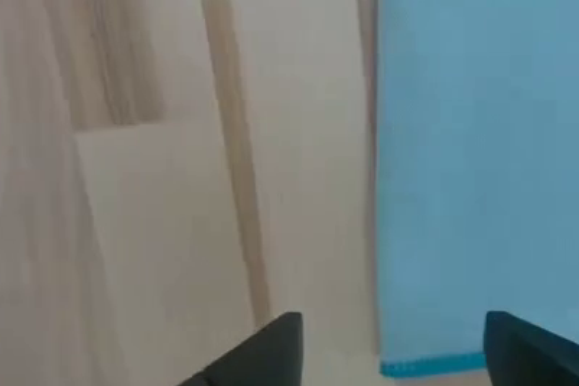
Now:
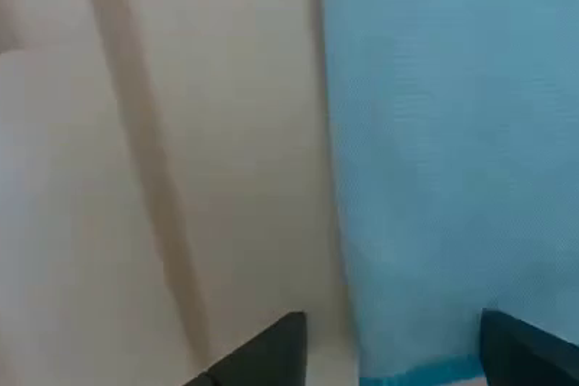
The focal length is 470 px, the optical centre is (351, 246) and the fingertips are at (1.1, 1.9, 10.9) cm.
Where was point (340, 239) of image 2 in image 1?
[375, 259]
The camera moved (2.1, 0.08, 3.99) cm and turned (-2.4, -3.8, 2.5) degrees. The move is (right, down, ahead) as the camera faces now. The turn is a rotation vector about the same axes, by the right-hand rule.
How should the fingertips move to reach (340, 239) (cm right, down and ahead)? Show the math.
Same point in image 1: (375, 259)
Lens distortion: small
Without the rotation = (375, 259) rotated by (2.4, 3.8, -2.5) degrees = (407, 238)
Shift in x = 407 - 340 = 67 px
Pixels from centre = 407 - 351 = 56 px
Depth = (focal length * move right - pixels from centre * move ahead) / shift = (470 * 2.1 - 56 * 3.99) / 67 = (987 - 223.44) / 67 = 763.56 / 67 = 11.4 cm
Right of the camera = (x - centre x) * depth / focal length = (340 - 351) * 11.4 / 470 = -0.3 cm
Down from the camera = (y - centre y) * depth / focal length = (239 - 246) * 11.4 / 470 = -0.2 cm
From the fingertips = (right, down, depth) - fingertips = (-0.3, -0.2, 11.4) - (1.1, 1.9, 10.9) = (-1.4, -2.1, 0.5) cm
Is that point where the fingertips would close? maybe
